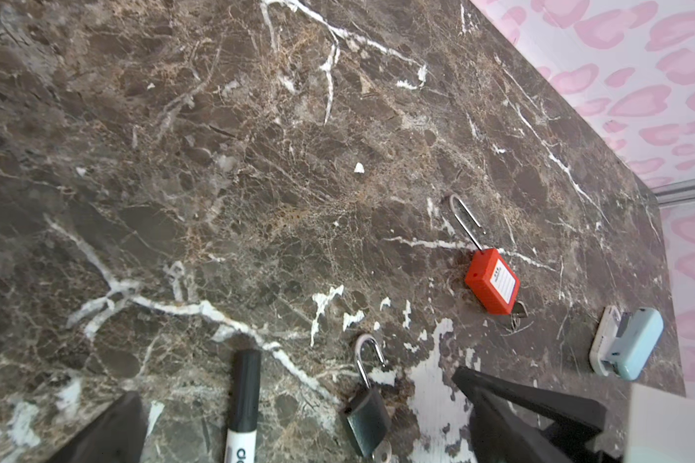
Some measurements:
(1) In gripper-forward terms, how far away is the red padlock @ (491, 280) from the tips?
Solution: about 0.183m
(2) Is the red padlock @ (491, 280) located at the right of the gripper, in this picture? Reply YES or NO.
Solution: YES
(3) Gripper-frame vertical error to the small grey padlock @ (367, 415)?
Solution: down 0.119m
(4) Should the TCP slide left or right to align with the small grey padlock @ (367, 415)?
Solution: right
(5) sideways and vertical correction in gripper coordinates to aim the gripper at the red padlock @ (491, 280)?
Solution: right 0.175m; down 0.092m
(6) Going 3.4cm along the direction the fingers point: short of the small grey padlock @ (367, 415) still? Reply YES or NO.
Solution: YES
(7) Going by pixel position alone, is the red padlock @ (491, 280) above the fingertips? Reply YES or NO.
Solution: YES
